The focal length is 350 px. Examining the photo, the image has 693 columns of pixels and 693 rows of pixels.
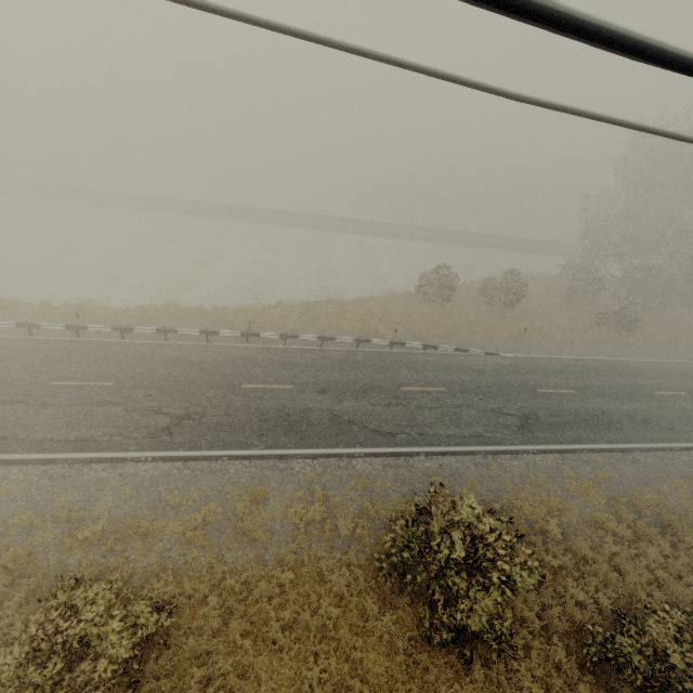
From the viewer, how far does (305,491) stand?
38.1 ft

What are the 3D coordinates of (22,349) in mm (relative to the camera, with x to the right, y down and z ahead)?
(-14631, 122, 15633)

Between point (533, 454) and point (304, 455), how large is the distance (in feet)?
31.0

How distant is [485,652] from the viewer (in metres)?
8.62

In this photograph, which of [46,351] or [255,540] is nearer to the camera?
[255,540]

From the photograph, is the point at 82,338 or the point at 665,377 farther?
the point at 665,377

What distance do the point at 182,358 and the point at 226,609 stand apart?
1095 cm

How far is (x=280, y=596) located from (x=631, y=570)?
34.3 ft

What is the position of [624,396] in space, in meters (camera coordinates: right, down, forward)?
(14.89, 2.70, 18.58)

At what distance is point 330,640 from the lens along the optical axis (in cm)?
843

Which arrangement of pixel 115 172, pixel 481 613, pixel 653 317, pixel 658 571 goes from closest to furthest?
pixel 481 613, pixel 658 571, pixel 653 317, pixel 115 172

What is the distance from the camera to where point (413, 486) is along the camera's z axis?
12.3 meters

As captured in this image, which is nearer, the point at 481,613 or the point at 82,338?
the point at 481,613

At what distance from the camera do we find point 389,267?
34.8 m

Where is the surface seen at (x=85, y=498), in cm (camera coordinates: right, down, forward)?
(-787, 458, 1043)

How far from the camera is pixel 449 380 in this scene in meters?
17.8

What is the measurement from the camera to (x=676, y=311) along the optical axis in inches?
1283

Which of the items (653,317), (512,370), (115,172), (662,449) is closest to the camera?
(662,449)

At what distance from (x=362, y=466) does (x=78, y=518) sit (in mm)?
8741

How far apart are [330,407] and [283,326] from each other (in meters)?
7.85
